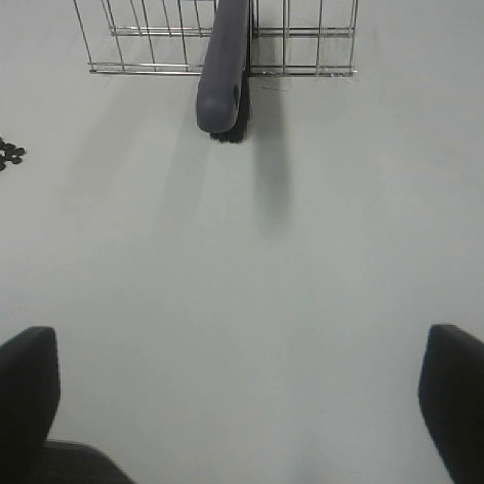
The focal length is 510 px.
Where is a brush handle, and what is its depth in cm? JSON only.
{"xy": [219, 87], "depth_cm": 33.8}
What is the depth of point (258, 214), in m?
0.448
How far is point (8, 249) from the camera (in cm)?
43.6
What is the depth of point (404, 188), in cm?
46.1
